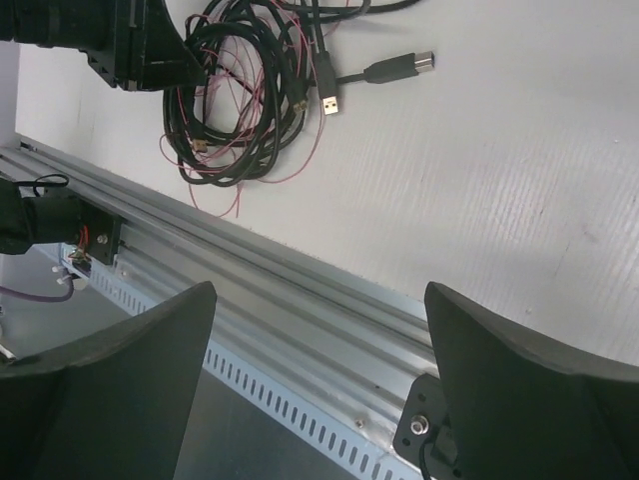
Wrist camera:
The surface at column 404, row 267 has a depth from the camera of 11.8 inches.
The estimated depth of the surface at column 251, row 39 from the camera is 13.3 inches.
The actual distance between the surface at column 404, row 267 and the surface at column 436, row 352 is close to 6.6 inches.
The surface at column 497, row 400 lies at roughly 3.5 inches from the camera.
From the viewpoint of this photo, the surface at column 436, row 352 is 5.3 inches away.
